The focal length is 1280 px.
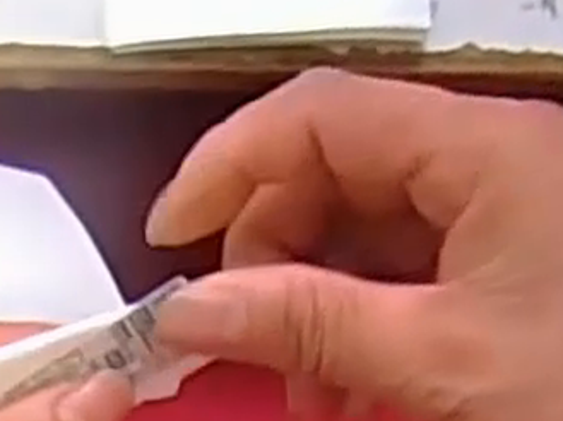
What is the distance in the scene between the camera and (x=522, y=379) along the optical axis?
239 mm

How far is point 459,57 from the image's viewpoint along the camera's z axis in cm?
32.5

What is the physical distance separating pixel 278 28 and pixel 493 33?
2.24 inches

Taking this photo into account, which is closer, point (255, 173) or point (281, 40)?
point (255, 173)

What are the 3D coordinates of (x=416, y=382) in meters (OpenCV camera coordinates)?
(0.026, 0.033, 0.246)

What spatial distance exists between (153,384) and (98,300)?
2.9 cm

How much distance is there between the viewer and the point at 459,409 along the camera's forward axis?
0.243 metres

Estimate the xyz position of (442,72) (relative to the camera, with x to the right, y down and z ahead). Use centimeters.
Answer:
(4.0, -3.4, 32.4)

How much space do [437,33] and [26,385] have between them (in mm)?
138

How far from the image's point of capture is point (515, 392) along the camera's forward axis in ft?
0.786

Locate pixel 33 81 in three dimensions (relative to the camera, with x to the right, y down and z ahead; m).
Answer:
(-0.061, -0.032, 0.314)

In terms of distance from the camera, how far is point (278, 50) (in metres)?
0.317

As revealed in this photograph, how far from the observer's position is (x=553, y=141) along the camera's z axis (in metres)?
0.248

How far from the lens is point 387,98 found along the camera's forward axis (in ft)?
0.838

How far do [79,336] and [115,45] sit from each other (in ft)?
0.261

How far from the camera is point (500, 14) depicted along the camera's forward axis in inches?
12.94

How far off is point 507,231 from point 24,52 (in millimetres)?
129

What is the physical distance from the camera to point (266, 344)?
10.03 inches

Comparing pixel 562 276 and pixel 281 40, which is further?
pixel 281 40
